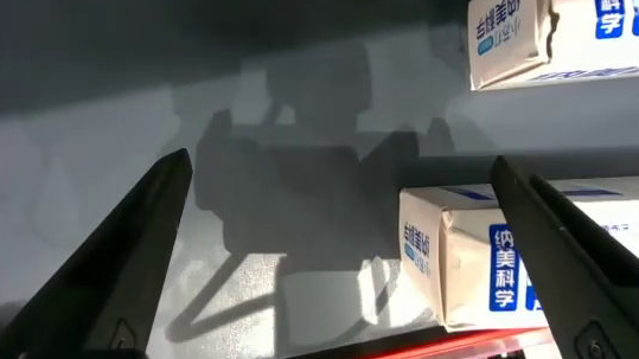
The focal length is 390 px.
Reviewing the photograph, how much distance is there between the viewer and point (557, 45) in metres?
0.121

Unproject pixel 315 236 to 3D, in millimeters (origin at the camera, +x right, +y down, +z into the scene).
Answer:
(-2, 26, 176)

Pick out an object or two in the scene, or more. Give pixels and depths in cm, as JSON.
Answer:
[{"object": "back box", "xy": [577, 19], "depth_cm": 12.0}]

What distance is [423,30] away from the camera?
175mm

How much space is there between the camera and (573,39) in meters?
0.121

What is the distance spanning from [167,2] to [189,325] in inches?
5.74

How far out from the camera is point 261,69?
175 millimetres

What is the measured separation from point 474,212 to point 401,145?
0.205 feet

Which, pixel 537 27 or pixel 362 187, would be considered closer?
pixel 537 27

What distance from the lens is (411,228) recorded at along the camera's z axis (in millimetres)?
155

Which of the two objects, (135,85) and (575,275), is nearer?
(575,275)

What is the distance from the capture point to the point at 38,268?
0.173m

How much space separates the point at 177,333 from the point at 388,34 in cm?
16.6

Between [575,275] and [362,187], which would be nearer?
[575,275]

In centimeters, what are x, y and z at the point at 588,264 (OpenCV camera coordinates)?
(5.4, 1.7, 7.8)

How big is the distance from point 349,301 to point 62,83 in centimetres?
16.2

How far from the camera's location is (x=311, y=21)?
0.174 m

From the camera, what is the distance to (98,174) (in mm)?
174
